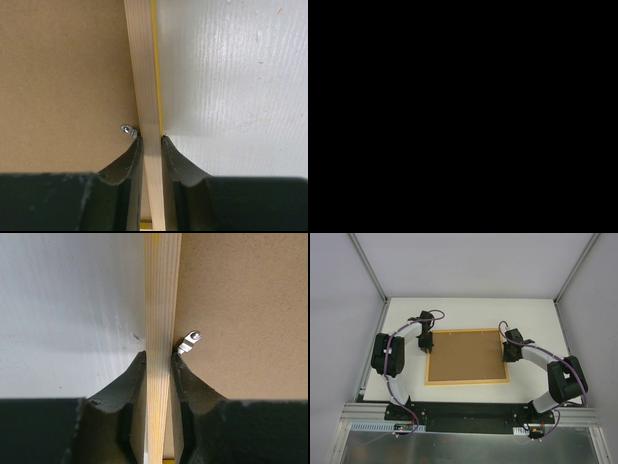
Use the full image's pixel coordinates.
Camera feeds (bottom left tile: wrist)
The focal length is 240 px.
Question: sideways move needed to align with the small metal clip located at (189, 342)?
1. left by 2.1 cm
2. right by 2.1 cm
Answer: 2.

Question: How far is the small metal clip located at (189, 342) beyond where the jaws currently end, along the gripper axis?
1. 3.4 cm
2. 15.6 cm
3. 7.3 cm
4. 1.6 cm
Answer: 4.

